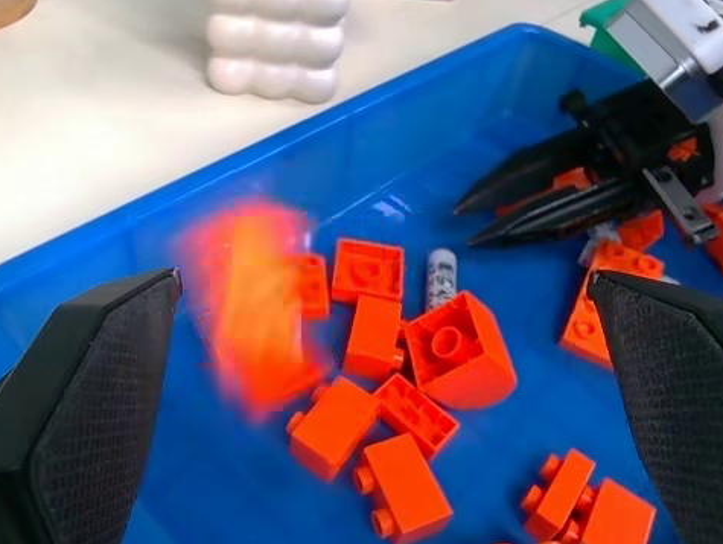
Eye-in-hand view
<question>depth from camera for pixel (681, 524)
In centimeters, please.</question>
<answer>8.1 cm</answer>
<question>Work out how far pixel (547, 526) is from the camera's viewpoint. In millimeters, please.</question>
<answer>199 mm</answer>
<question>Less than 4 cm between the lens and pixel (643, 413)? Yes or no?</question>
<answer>No</answer>
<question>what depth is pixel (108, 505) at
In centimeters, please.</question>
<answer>7.0 cm</answer>
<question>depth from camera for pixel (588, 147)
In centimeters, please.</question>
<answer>29.6 cm</answer>
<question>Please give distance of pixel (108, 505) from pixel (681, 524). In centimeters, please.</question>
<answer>7.2 cm</answer>
